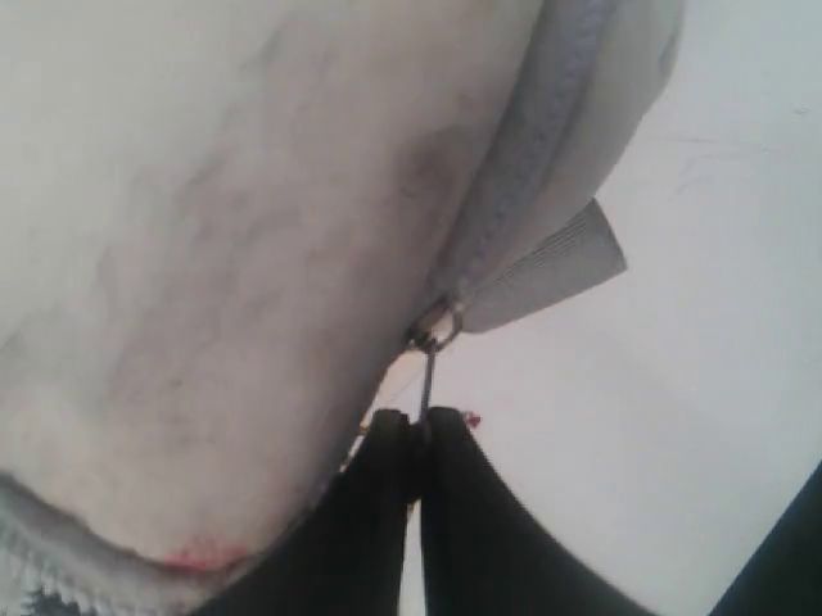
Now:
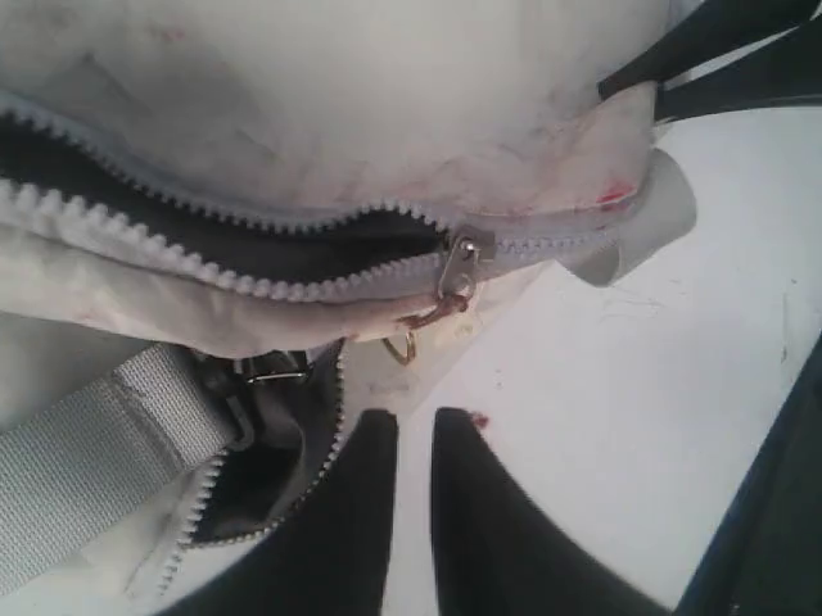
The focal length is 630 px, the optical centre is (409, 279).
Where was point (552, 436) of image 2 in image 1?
[605, 339]
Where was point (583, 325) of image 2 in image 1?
[644, 194]
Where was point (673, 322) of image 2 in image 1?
[790, 162]
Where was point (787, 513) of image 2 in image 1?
out of view
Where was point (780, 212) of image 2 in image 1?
out of view
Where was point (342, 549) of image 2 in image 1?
on the gripper
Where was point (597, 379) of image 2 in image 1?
[668, 259]
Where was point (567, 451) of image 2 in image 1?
[626, 352]
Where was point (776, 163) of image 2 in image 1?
out of view
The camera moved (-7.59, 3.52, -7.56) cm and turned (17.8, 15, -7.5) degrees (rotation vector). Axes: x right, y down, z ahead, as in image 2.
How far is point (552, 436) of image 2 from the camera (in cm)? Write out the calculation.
In image 1: (605, 339)
Lens distortion: small
Corrected for the turn = (605, 339) rotated by (-17.8, -15, 7.5) degrees = (419, 558)
Shift in x = 419 - 552 = -133 px
Pixels from centre = 419 - 409 = 10 px
Depth = (focal length · move right - pixels from centre · move ahead) / shift = (630 · (-7.59) - 10 · (-7.56)) / (-133) = (-4781.7 - (-75.6)) / (-133) = -4706.1 / (-133) = 35.4 cm
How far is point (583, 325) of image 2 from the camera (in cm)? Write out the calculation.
In image 1: (644, 194)
Lens distortion: small
Corrected for the turn = (644, 194) rotated by (-17.8, -15, 7.5) degrees = (466, 411)
Shift in x = 466 - 583 = -117 px
Pixels from centre = 466 - 409 = 57 px
Depth = (focal length · move right - pixels from centre · move ahead) / shift = (630 · (-7.59) - 57 · (-7.56)) / (-117) = (-4781.7 - (-430.92)) / (-117) = -4350.78 / (-117) = 37.2 cm
